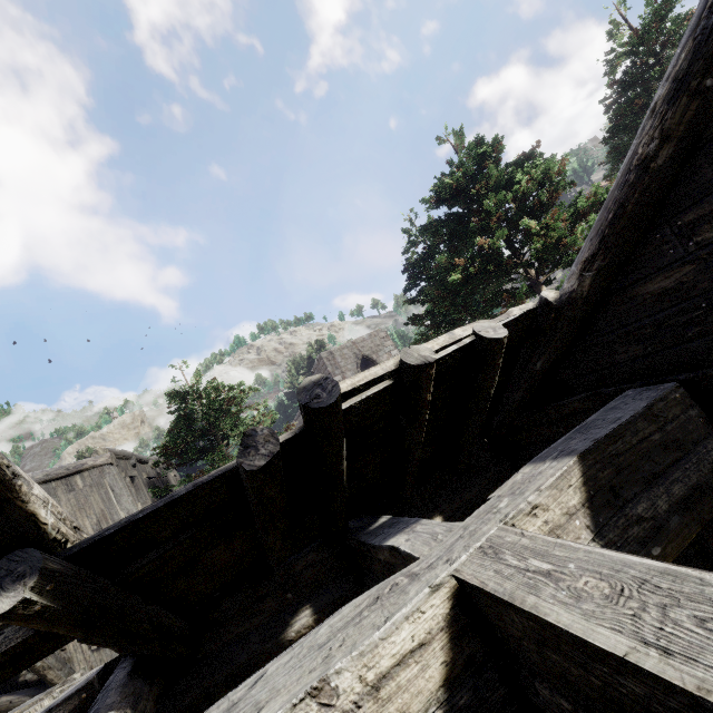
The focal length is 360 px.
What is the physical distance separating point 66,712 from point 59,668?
8203 millimetres

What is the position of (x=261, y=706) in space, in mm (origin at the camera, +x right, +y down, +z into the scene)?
(-400, 1470, 1496)

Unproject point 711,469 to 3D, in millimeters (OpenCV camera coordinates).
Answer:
(2444, 779, 2455)

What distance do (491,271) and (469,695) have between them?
8.95m

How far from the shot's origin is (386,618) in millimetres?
1646

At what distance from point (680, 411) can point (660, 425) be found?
258mm

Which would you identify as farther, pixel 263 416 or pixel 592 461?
pixel 263 416

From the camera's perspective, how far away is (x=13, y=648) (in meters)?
2.02

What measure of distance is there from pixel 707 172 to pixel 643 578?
278 centimetres

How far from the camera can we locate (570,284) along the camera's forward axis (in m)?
3.30

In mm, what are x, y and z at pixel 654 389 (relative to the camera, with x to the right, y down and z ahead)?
(2322, 256, 2777)

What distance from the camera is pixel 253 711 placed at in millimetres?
1494

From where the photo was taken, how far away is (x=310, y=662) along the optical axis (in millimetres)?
1618

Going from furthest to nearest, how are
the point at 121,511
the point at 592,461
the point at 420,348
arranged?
the point at 121,511, the point at 420,348, the point at 592,461

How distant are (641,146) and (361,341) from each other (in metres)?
25.7

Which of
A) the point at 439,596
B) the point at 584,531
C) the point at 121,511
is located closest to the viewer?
the point at 439,596

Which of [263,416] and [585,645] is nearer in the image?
[585,645]

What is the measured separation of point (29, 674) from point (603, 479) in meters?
13.5

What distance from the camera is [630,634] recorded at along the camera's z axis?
1.00 metres

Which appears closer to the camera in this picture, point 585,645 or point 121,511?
point 585,645

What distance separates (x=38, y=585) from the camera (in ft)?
5.36

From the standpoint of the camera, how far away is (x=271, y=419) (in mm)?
13953

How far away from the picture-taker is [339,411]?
227cm
